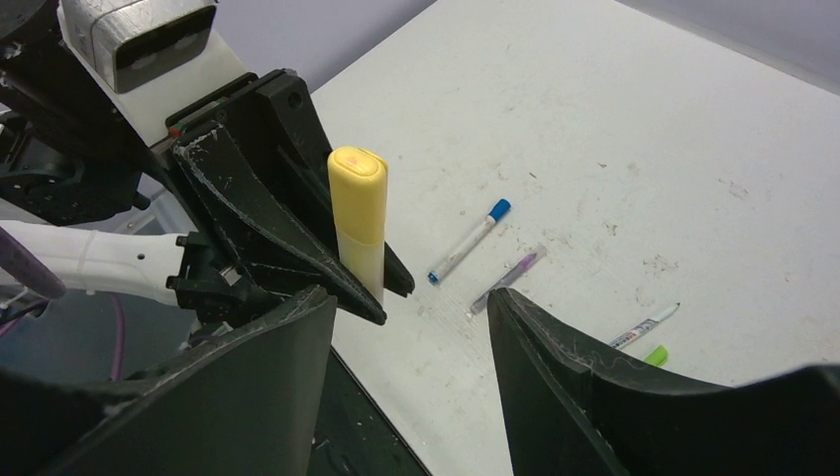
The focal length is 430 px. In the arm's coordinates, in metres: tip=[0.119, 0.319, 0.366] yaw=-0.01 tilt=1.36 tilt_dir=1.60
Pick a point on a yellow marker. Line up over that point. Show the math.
Yellow marker: at (357, 168)
Going straight down, the gripper lands at: (477, 408)
Gap right in the picture ~ -0.015 m
Gap up in the picture ~ 0.041 m
Picture right, in the arm's axes = (cos(yaw), sin(yaw)) = (cos(-0.01), sin(-0.01)) = (1.000, -0.010)
Picture up, in the arm's axes = (-sin(yaw), cos(yaw)) = (0.010, 1.000)
Move = gap right * picture right + gap up * picture up = -0.015 * (1.000, -0.010) + 0.041 * (0.010, 1.000) = (-0.015, 0.041) m
Goal = tip + move = (0.119, 0.319) + (-0.015, 0.041) = (0.104, 0.360) m
Length of the move = sqrt((-0.015)**2 + 0.041**2) = 0.044 m
Lined up to begin with (within 0.02 m)? 0.044 >= 0.02, so no
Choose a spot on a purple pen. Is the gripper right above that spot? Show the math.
Purple pen: at (529, 260)
Going straight down, the gripper lands at: (477, 408)
Gap right in the picture ~ 0.075 m
Gap up in the picture ~ 0.169 m
Picture right, in the arm's axes = (cos(yaw), sin(yaw)) = (cos(-0.01), sin(-0.01)) = (1.000, -0.010)
Picture up, in the arm's axes = (-sin(yaw), cos(yaw)) = (0.010, 1.000)
Move = gap right * picture right + gap up * picture up = 0.075 * (1.000, -0.010) + 0.169 * (0.010, 1.000) = (0.077, 0.168) m
Goal = tip + move = (0.119, 0.319) + (0.077, 0.168) = (0.196, 0.487) m
Length of the move = sqrt(0.077**2 + 0.168**2) = 0.185 m
Lined up (within 0.02 m)? 0.185 >= 0.02, so no
